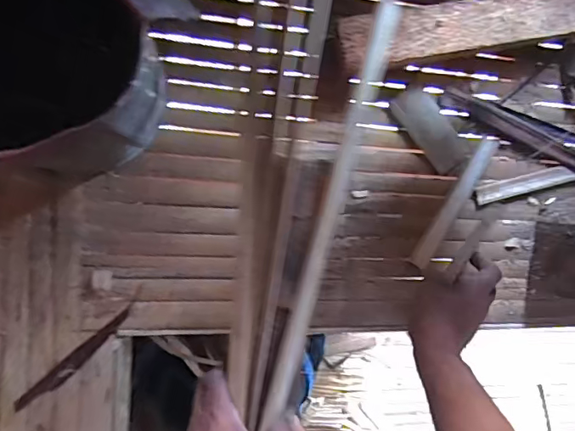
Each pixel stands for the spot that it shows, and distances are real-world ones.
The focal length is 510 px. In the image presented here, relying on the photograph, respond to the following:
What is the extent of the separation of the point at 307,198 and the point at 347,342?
69.2 centimetres

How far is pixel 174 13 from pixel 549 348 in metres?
1.210

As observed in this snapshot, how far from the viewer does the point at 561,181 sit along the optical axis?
0.588 metres

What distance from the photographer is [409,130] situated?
0.565m

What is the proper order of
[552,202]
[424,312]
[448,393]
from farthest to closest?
[552,202] → [424,312] → [448,393]

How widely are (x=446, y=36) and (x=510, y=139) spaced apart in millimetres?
153

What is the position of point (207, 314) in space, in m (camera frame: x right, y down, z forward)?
(-0.082, 0.105, 0.556)

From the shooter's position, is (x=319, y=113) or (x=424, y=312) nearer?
(x=424, y=312)

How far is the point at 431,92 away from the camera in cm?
56.0

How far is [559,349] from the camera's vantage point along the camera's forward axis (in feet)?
3.878

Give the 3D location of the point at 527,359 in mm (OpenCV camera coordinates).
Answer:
(611, 367, 1223)

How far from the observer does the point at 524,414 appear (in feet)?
3.892

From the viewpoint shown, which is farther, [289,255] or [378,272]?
[378,272]

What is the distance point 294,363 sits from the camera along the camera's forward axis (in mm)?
442

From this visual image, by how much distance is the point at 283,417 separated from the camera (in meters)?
0.438

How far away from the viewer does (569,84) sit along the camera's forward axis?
583 mm

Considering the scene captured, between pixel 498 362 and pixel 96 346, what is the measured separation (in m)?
1.063

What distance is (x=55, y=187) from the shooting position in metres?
0.529

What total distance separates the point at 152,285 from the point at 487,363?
3.411 feet

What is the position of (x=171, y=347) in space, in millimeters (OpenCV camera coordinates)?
(-205, 238, 952)

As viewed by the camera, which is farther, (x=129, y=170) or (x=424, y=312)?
(x=129, y=170)

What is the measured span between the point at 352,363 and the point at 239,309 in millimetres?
682

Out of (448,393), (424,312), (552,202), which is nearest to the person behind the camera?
(448,393)
